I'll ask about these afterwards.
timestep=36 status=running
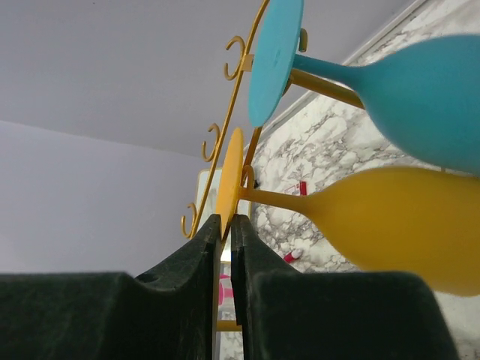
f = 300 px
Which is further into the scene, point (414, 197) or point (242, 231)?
Depth comparison of point (414, 197) and point (242, 231): the farther is point (414, 197).
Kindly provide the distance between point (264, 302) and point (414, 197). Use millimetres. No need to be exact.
In the real scene, point (264, 302) and point (414, 197) are separated by 169 mm, point to point.
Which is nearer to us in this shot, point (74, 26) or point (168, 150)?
Of point (74, 26) and point (168, 150), the shallower in depth is point (74, 26).
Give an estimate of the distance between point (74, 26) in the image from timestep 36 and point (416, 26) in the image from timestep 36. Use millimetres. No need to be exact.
The actual distance between point (74, 26) in the image from timestep 36 and point (416, 26) in the image from timestep 36 is close to 624 mm.
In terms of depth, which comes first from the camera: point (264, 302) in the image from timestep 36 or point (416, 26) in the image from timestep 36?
Of point (264, 302) in the image from timestep 36 and point (416, 26) in the image from timestep 36, the one in front from the camera's view is point (264, 302) in the image from timestep 36.
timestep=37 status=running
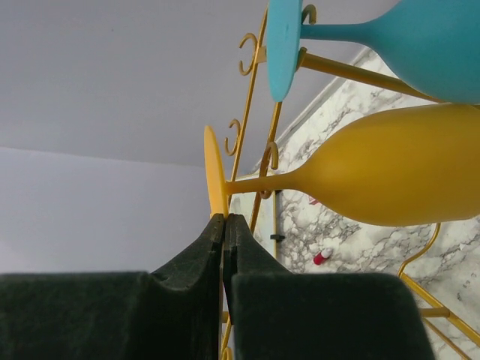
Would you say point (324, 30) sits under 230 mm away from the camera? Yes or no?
yes
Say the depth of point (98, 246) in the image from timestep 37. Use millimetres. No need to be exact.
The camera's distance to point (98, 246) in the image from timestep 37 comes out to 943 mm.
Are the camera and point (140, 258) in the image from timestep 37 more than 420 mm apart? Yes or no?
yes
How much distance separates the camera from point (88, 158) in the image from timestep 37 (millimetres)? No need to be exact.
Seen from the camera, point (88, 158) in the image from timestep 37 lies at a depth of 1028 mm.
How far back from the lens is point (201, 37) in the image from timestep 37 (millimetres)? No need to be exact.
Measured from the camera, point (201, 37) in the image from timestep 37 is 590 mm away.
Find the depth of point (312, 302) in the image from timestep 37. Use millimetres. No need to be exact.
Point (312, 302) in the image from timestep 37 has a depth from the camera of 32 mm.
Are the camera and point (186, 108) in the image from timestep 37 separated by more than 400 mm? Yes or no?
yes
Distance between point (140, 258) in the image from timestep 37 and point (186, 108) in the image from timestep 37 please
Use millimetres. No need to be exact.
distance from point (140, 258) in the image from timestep 37 to point (186, 108) in the image from timestep 37 is roughly 516 mm
